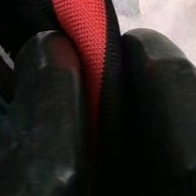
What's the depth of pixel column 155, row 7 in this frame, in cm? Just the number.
80.4
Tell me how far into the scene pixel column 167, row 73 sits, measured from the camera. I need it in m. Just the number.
0.071
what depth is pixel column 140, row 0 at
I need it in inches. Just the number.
31.8
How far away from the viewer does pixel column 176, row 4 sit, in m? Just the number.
0.801
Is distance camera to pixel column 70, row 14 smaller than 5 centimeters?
Nope.
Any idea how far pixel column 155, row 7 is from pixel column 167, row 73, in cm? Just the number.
76.5
